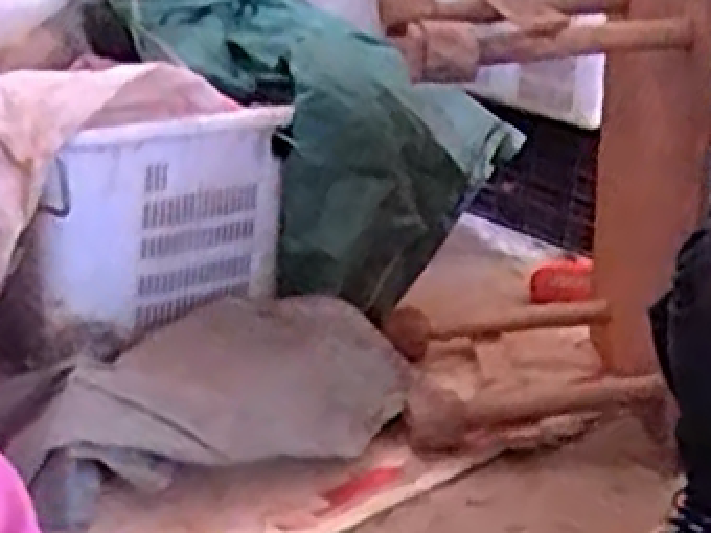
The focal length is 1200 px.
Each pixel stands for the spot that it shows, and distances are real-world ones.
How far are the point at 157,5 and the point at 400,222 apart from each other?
425mm

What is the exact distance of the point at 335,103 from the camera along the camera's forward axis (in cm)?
149.8

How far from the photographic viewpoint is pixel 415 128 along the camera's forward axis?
1.523 metres

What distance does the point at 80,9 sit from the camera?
168.1 centimetres

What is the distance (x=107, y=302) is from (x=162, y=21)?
379 millimetres

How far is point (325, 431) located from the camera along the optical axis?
4.593 ft

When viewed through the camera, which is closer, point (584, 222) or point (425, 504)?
point (425, 504)

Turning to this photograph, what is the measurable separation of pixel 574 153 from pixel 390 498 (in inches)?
30.31

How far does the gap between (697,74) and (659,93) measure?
77 millimetres

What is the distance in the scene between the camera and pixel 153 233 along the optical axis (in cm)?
144.1

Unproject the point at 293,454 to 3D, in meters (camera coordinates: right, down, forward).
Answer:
(-0.068, 0.212, 1.378)

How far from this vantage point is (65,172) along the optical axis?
1.331 m

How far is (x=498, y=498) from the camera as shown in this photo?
1.359 meters

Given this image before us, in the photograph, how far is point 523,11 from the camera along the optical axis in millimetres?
1260

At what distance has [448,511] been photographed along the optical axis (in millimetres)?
1341

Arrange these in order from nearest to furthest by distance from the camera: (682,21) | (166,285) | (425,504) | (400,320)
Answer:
(682,21) → (425,504) → (166,285) → (400,320)

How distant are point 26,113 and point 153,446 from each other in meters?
0.363

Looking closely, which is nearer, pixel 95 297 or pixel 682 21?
pixel 682 21

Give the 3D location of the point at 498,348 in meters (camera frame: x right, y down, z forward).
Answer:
(0.187, 0.107, 1.559)

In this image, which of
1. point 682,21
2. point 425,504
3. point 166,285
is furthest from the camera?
point 166,285

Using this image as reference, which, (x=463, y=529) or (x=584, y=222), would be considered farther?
(x=584, y=222)

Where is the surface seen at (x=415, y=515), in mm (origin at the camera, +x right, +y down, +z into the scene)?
(66, 272, 1320)

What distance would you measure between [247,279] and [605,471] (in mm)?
498
